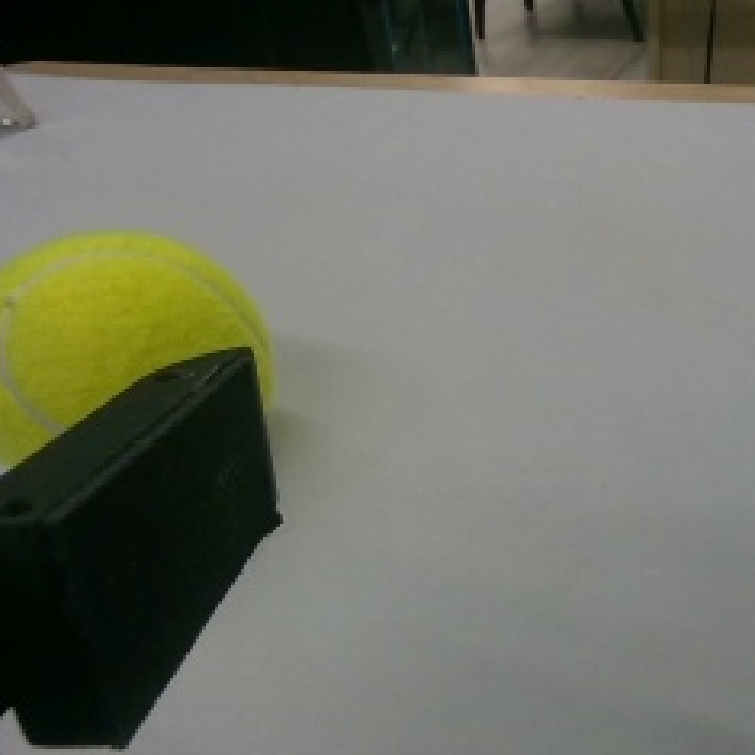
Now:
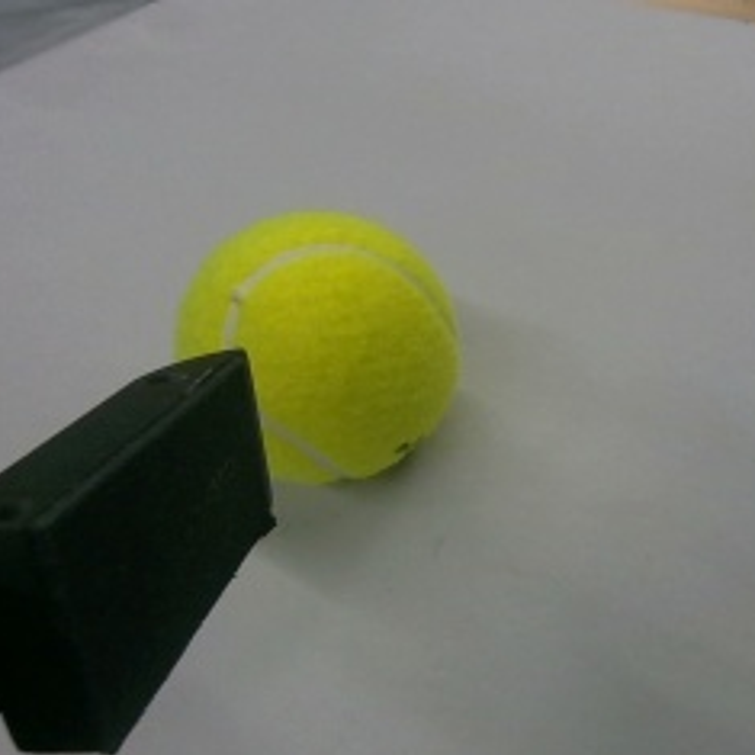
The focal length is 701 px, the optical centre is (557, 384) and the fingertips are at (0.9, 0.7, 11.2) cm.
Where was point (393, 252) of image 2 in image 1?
[185, 258]
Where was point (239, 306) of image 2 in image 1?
[12, 309]
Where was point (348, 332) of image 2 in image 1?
[128, 324]
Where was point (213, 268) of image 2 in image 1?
out of view
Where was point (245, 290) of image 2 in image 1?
[19, 294]
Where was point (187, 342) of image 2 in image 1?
out of view
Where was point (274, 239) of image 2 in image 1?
[55, 248]
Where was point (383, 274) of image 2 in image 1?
[171, 274]
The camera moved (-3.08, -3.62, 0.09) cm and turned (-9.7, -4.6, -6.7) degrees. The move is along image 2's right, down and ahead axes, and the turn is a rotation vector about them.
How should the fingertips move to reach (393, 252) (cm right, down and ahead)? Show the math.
In image 1: (185, 258)
Lens distortion: small
Without the rotation = (185, 258) rotated by (9.7, 4.6, 6.7) degrees = (262, 97)
Shift in y = 97 - 252 = -155 px
Pixels from centre = 97 - 384 = -287 px
Depth = (focal length × move down - pixels from centre × move ahead) / shift = (701 × (-3.62) - (-287) × 0.09) / (-155) = (-2537.62 - (-25.83)) / (-155) = -2511.79 / (-155) = 16.2 cm
Right of the camera = (x - centre x) × depth / focal length = (393 - 557) × 16.2 / 701 = -3.8 cm
Down from the camera = (y - centre y) × depth / focal length = (252 - 384) × 16.2 / 701 = -3.1 cm
Offset = (right, down, depth) - fingertips = (-3.8, -3.1, 16.2) - (0.9, 0.7, 11.2) = (-4.7, -3.8, 5.0) cm
Between the fingers? no
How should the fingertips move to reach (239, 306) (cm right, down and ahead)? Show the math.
In image 1: (12, 309)
Lens distortion: small
Without the rotation = (12, 309) rotated by (9.7, 4.6, 6.7) degrees = (97, 134)
Shift in y = 134 - 306 = -172 px
Pixels from centre = 134 - 384 = -250 px
Depth = (focal length × move down - pixels from centre × move ahead) / shift = (701 × (-3.62) - (-250) × 0.09) / (-172) = (-2537.62 - (-22.5)) / (-172) = -2515.12 / (-172) = 14.6 cm
Right of the camera = (x - centre x) × depth / focal length = (239 - 557) × 14.6 / 701 = -6.6 cm
Down from the camera = (y - centre y) × depth / focal length = (306 - 384) × 14.6 / 701 = -1.6 cm
Offset = (right, down, depth) - fingertips = (-6.6, -1.6, 14.6) - (0.9, 0.7, 11.2) = (-7.5, -2.3, 3.4) cm
Between the fingers? no
